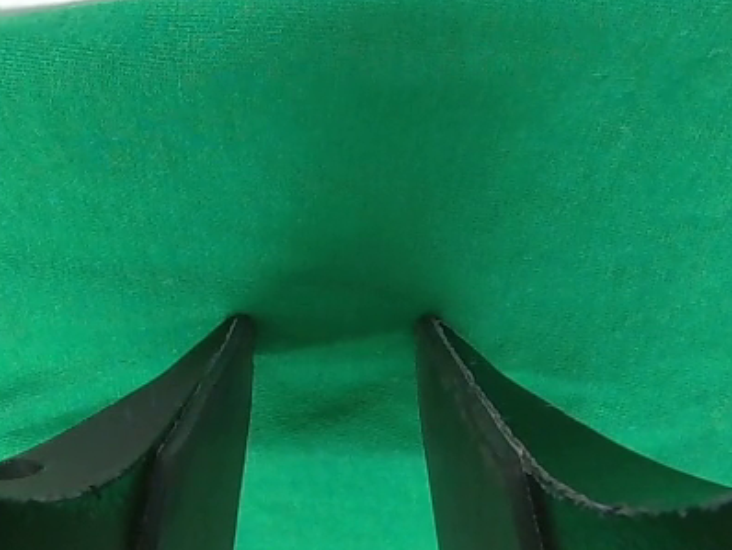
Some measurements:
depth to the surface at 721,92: 11.8 centimetres
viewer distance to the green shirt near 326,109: 11.8 centimetres
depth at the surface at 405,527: 18.8 centimetres
